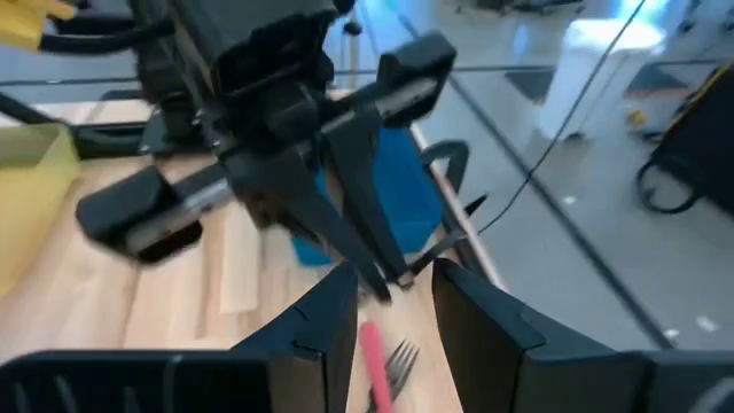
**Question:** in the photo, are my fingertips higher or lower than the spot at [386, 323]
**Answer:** higher

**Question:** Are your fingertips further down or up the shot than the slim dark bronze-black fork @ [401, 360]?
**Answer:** up

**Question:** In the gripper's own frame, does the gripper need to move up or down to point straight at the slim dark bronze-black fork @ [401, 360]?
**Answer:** down

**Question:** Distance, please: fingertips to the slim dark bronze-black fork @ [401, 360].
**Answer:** 30.4 centimetres

